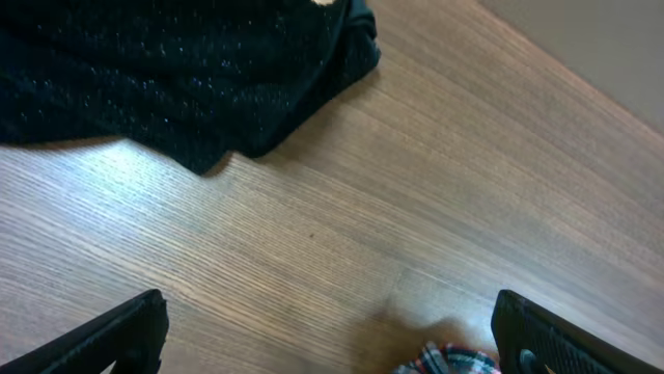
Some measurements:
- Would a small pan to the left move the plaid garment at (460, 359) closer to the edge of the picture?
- yes
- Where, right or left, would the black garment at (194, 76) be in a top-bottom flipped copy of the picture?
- left
